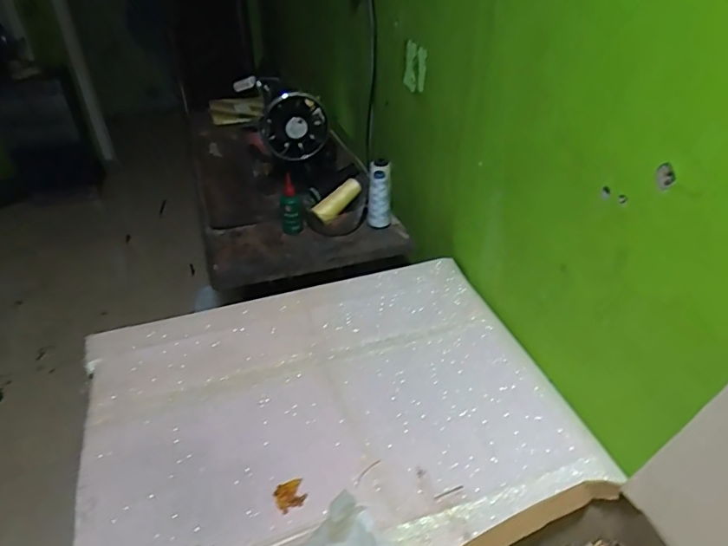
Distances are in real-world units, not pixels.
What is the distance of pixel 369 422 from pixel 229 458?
0.18 m

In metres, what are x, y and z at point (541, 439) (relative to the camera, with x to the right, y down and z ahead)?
(0.219, 0.206, 0.629)

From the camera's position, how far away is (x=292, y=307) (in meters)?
0.83

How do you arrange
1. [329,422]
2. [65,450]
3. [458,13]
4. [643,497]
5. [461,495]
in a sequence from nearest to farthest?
[643,497] < [461,495] < [329,422] < [458,13] < [65,450]

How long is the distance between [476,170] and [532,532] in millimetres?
510

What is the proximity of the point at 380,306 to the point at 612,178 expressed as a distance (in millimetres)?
403

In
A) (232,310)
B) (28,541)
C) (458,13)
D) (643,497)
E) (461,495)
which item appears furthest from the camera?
(28,541)

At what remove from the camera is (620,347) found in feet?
1.87

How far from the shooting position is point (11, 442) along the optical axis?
145.0 cm

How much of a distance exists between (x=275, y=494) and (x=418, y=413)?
0.670 ft

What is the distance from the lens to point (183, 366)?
74.4 centimetres

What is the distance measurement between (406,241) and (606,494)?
0.59m

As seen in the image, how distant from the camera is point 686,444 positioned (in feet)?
1.41

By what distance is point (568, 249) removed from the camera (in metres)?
0.61

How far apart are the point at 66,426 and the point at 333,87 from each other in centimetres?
120.8

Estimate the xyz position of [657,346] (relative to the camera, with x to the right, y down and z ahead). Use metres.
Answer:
(0.291, 0.073, 0.505)

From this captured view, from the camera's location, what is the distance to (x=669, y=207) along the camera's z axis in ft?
1.52

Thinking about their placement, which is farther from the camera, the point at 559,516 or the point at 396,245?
the point at 396,245

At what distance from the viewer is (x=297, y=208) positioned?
96.4 centimetres

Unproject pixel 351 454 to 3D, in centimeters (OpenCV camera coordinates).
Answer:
(-1.5, 22.1, 61.9)

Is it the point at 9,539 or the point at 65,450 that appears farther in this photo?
the point at 65,450

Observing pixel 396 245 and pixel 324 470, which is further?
pixel 396 245

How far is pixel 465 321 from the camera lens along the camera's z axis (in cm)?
80.1
